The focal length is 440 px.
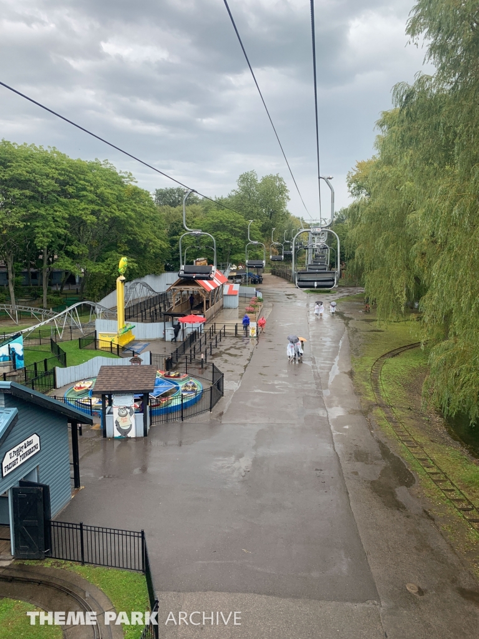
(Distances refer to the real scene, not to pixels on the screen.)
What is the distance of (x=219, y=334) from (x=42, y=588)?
958 inches

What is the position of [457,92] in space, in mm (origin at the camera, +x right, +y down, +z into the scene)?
(5783, -6014, 11617)

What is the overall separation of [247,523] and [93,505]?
3.79 meters

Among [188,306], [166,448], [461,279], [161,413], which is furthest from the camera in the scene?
[188,306]

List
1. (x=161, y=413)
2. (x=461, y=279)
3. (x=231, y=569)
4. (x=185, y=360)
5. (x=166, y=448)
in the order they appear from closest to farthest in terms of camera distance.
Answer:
1. (x=231, y=569)
2. (x=461, y=279)
3. (x=166, y=448)
4. (x=161, y=413)
5. (x=185, y=360)

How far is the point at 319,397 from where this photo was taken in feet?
63.1

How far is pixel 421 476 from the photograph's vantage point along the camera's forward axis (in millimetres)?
12672

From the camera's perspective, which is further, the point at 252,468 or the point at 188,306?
the point at 188,306

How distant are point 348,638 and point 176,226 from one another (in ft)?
193

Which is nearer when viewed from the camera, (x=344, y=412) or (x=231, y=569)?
(x=231, y=569)

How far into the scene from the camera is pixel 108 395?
48.3 ft

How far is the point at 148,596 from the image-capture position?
7.69m

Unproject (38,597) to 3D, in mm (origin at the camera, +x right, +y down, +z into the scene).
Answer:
(-3529, 4890, 7707)

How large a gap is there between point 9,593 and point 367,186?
28981 mm

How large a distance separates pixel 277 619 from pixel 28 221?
34170mm

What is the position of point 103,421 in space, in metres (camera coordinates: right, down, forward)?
(-4.60, 3.45, 14.84)

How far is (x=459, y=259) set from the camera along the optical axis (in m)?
11.7

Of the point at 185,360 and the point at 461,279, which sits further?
the point at 185,360

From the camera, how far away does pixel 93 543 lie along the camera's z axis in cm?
930

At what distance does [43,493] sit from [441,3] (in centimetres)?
1481

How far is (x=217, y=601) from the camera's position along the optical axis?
25.3 ft

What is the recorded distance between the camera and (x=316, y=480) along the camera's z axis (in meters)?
12.2

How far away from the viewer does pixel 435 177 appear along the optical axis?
1350cm
